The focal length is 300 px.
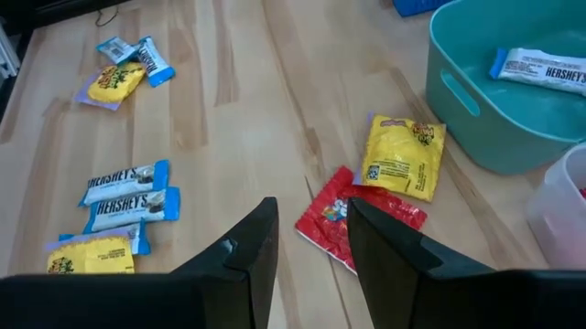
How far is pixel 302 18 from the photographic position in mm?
388

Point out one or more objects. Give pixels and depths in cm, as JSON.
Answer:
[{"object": "red packet", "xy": [328, 217], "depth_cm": 25.2}, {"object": "yellow packet", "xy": [402, 156], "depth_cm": 25.1}]

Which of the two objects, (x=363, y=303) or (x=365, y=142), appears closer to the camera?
(x=363, y=303)

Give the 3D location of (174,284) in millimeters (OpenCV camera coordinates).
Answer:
(-13, 14, 34)

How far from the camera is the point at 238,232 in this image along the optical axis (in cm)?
7.6

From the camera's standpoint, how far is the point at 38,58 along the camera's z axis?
1.463 ft

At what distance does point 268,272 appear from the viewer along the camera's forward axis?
79mm

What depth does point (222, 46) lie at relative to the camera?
388 mm

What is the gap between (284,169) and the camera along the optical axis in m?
0.28

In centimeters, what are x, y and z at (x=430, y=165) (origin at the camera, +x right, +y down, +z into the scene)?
(11.9, 0.2, 25.2)

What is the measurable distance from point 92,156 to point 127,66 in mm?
124

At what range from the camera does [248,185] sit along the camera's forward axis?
0.929ft

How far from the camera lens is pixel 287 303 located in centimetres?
22.8

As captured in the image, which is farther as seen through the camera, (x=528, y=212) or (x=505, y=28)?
(x=505, y=28)

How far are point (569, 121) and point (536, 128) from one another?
2.8cm

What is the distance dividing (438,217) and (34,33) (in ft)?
2.11

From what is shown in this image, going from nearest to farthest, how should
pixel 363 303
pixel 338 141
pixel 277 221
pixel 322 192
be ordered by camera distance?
pixel 277 221, pixel 363 303, pixel 322 192, pixel 338 141

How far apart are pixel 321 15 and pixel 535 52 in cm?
23.5
